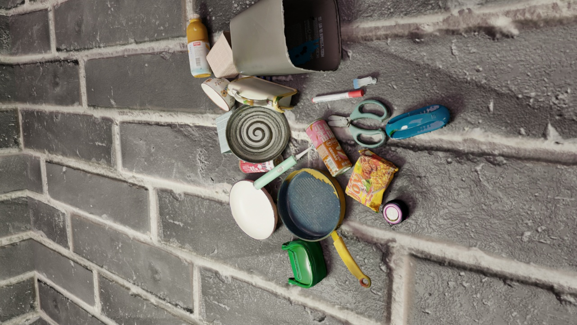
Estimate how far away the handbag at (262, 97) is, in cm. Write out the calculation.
Edge pixels: (227, 89), (293, 107)
Real size: about 18.0 cm
Size in the image = sqrt((293 - 227)^2 + (107 - 89)^2) = 68 px
Focal length: about 410 px
Distance from the camera = focal length * real size / size in the image = 410 * 18.0 / 68 = 108.5 cm
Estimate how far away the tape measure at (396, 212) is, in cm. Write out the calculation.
Edge pixels: (381, 211), (408, 211)
Real size: about 6.4 cm
Size in the image = 408 - 381 = 27 px
Distance from the camera = focal length * real size / size in the image = 410 * 6.4 / 27 = 97.2 cm
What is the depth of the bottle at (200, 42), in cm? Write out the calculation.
Edge pixels: (194, 13), (202, 77)
Real size: about 20.1 cm
Size in the image = sqrt((202 - 194)^2 + (77 - 13)^2) = 64 px
Distance from the camera = focal length * real size / size in the image = 410 * 20.1 / 64 = 128.8 cm
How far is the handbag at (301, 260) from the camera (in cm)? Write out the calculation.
Edge pixels: (303, 240), (303, 288)
Real size: about 13.2 cm
Size in the image = 288 - 240 = 48 px
Distance from the camera = focal length * real size / size in the image = 410 * 13.2 / 48 = 112.8 cm
